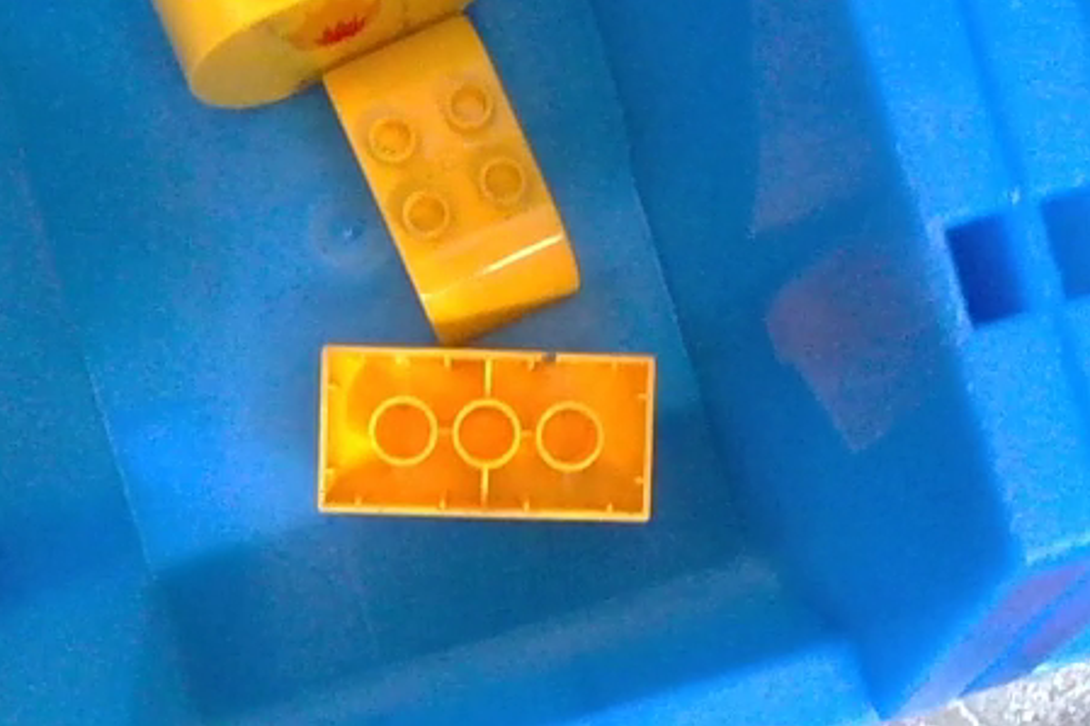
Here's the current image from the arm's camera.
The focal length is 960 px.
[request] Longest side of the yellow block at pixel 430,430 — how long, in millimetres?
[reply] 63 mm
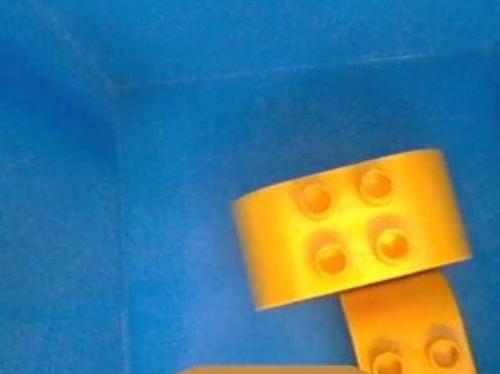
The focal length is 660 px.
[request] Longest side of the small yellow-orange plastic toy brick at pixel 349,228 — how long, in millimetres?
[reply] 60 mm
